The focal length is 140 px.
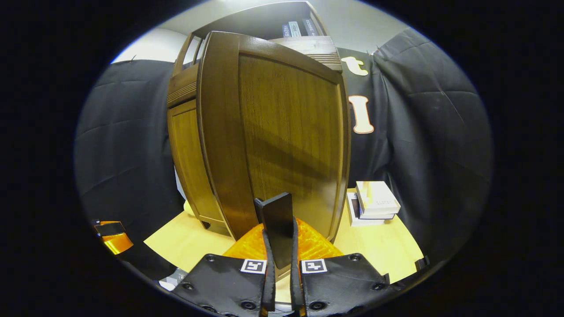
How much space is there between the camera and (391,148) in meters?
0.828

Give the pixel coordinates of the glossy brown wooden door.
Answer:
[291, 131]

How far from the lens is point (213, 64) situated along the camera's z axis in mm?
92

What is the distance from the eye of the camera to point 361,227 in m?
0.502

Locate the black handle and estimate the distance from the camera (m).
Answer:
(276, 220), 0.111 m

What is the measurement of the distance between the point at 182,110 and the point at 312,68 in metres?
0.405

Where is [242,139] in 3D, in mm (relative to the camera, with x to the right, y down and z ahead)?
(-43, -27, 142)

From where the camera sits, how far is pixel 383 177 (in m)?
0.950

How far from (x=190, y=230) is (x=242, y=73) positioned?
0.779 metres

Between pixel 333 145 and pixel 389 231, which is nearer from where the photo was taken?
pixel 333 145

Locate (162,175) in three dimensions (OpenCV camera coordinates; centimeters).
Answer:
(-92.7, 11.8, 79.2)

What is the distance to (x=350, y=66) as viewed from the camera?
0.787 meters

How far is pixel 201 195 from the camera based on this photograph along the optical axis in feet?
1.477

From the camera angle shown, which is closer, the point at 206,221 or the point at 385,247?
the point at 385,247

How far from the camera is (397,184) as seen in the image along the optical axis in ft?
2.639

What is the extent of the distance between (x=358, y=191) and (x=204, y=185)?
706 millimetres

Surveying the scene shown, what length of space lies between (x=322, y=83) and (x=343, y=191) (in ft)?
0.946

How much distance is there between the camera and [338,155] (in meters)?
0.294

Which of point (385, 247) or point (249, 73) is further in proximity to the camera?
point (385, 247)
